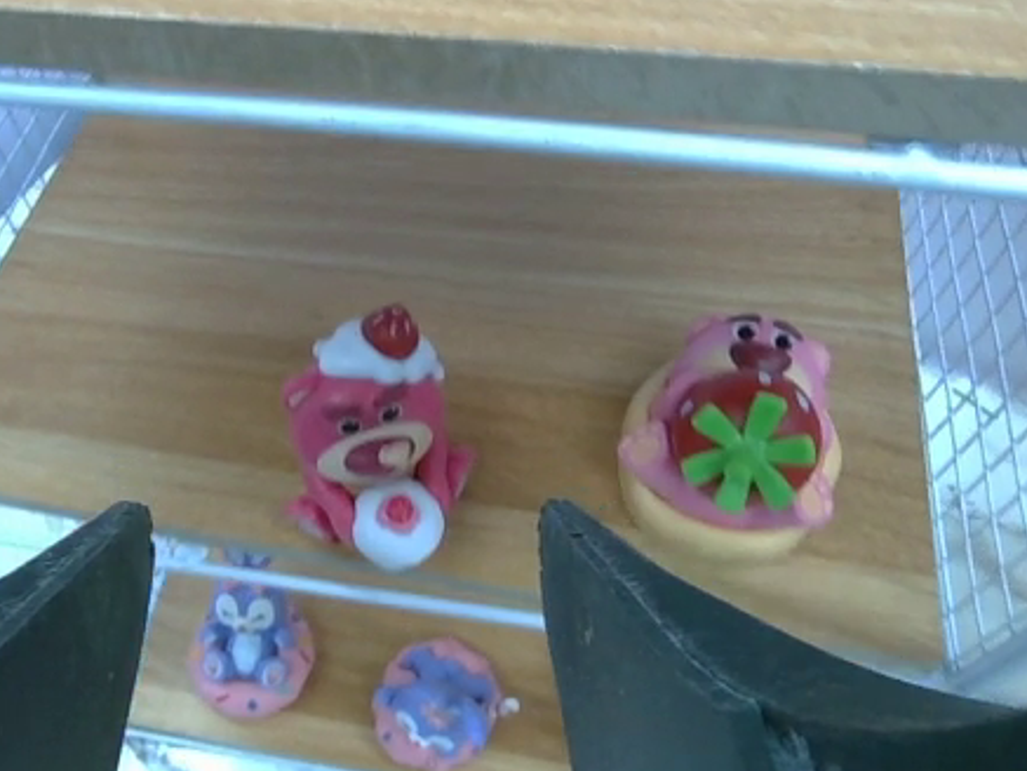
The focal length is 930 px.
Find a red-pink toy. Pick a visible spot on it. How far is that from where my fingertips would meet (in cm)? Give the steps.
Where the fingertips would meet: at (342, 524), depth ≈ 14.9 cm
Red-pink toy: at (365, 410), depth ≈ 20.7 cm
Forward = object depth - fingertip depth = 20.7 - 14.9 = 5.8 cm
Right of the fingertips ≈ 0.3 cm
Down from the fingertips ≈ -1.8 cm
Straight-line distance = √(forward² + right² + down²) = √(5.8² + 0.3² + (-1.8)²) = 6.1 cm
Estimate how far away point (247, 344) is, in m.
0.285
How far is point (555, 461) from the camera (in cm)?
25.3
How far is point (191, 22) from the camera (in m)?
0.103
